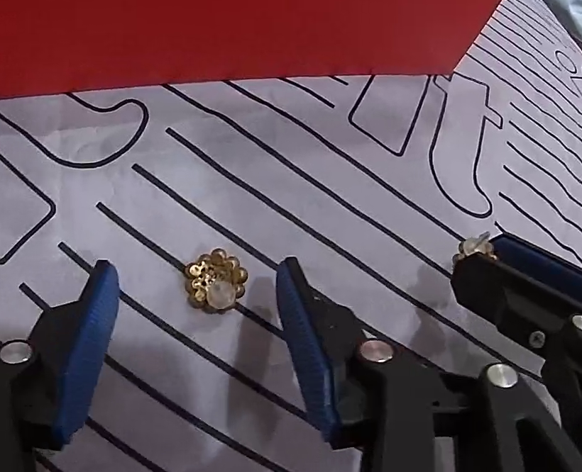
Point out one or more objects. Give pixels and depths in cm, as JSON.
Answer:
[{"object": "red box", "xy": [231, 27], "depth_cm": 13.8}]

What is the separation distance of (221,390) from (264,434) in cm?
1.9

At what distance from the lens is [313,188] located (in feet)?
0.53

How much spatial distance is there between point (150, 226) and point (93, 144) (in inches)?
1.42

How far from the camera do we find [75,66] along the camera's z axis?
5.08 inches

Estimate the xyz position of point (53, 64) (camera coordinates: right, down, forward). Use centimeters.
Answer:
(-8.0, -5.7, 12.4)

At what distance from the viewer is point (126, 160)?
0.14 metres

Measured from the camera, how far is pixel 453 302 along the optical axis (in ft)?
0.53

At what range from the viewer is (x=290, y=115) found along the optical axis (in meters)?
0.17

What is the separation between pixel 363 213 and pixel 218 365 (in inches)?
3.02

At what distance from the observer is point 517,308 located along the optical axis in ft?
0.38

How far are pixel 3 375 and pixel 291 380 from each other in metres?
0.09

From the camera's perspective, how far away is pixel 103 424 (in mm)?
106

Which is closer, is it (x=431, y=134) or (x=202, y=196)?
(x=202, y=196)

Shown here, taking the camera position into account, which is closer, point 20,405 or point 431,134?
point 20,405

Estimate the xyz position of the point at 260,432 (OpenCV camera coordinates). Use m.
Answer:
(-0.006, 0.059, 0.121)

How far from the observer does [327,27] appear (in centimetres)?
15.5

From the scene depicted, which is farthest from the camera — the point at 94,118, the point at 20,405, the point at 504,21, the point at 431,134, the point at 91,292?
the point at 504,21
